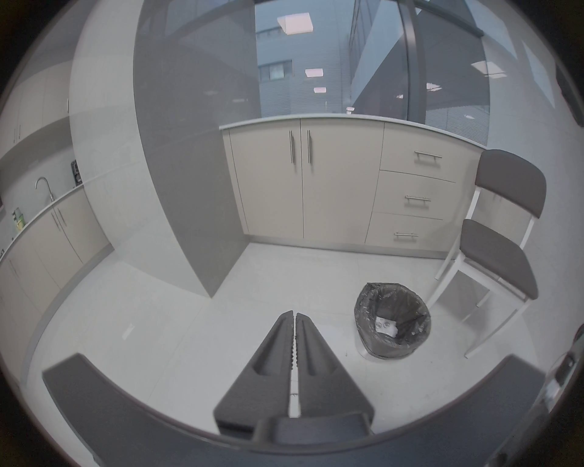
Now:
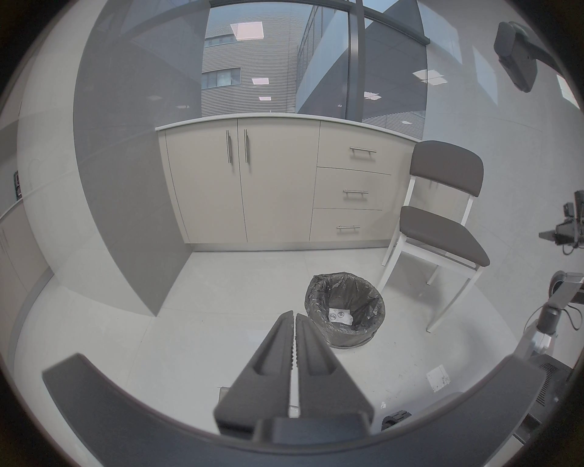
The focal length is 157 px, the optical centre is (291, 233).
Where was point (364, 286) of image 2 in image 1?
[415, 301]
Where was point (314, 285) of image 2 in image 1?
[367, 293]
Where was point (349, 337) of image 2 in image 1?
[391, 350]
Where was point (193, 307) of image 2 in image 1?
[246, 294]
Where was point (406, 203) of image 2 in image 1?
[469, 216]
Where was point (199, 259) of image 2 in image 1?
[255, 250]
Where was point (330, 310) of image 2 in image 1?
[377, 319]
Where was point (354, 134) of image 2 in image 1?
[419, 138]
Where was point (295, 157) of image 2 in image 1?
[358, 159]
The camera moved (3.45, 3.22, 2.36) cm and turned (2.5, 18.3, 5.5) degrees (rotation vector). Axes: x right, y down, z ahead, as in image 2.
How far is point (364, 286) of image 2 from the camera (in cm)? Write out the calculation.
Match in image 1: (415, 301)
Lens distortion: too large to triangulate
Depth ≈ 51.6 cm
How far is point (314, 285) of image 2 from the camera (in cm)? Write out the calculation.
Match in image 1: (367, 293)
Lens distortion: too large to triangulate
Depth ≈ 51.7 cm
